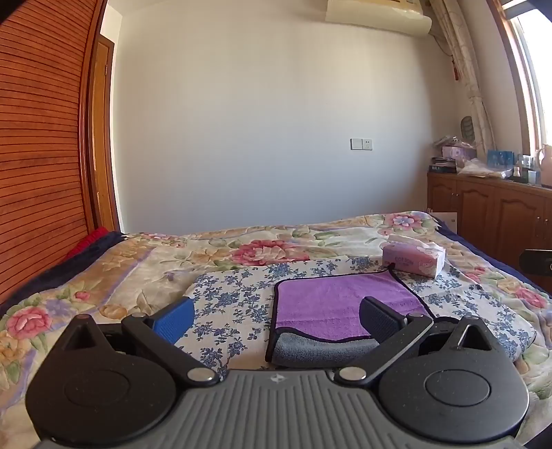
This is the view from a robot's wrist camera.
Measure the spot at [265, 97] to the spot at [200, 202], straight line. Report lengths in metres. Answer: about 0.93 meters
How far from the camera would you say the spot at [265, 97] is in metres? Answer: about 1.69 meters
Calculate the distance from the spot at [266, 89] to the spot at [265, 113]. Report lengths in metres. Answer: about 0.19 meters
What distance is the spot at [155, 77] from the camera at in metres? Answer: about 1.58 meters
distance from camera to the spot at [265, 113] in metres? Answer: about 1.72 meters
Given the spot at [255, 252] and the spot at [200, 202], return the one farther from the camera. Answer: the spot at [200, 202]
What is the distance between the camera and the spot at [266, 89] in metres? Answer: about 1.67 meters
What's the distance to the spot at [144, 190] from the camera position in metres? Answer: about 1.84 meters
